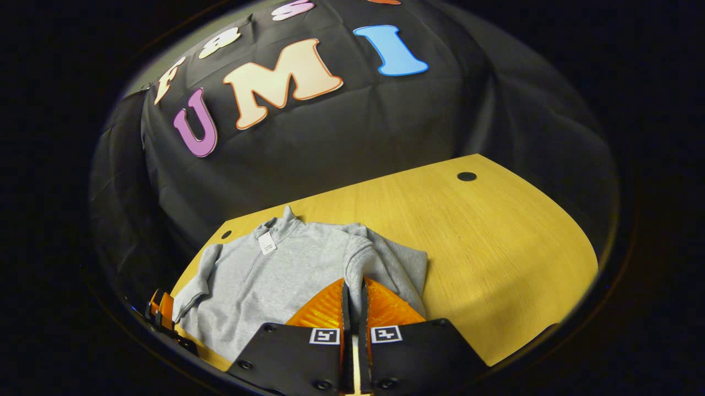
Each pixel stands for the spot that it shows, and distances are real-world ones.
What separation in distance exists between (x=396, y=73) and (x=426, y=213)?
1.618 ft

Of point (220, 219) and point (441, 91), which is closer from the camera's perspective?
point (441, 91)

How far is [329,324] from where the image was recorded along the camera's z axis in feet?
0.235

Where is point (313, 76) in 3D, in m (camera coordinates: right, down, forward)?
(-0.122, -0.444, 0.400)

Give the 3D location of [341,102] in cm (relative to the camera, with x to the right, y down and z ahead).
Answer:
(-3.4, -34.9, 45.5)

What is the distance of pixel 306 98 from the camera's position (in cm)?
44.1

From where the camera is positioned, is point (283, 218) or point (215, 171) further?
point (215, 171)

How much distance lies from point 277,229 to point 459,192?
49.0 cm

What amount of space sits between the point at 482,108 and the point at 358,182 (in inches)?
24.14

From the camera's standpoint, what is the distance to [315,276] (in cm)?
27.8

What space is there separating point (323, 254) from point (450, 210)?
0.278 m

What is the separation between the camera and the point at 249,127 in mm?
473

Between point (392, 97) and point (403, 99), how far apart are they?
3.8 cm

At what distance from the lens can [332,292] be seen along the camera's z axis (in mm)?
108

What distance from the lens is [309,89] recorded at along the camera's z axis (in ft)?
1.396

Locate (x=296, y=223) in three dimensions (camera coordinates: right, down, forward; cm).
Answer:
(-15.4, 6.4, 45.6)

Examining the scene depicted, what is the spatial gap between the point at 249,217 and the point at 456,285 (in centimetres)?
75.4

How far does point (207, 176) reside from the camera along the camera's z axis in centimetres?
57.1

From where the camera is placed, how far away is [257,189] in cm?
61.7

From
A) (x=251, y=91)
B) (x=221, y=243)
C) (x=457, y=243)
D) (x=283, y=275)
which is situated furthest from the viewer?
(x=221, y=243)

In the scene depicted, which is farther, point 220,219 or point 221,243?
point 220,219

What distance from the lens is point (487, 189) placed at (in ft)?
1.156

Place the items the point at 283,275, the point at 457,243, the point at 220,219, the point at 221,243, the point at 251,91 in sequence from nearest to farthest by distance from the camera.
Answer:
the point at 457,243 < the point at 283,275 < the point at 251,91 < the point at 221,243 < the point at 220,219
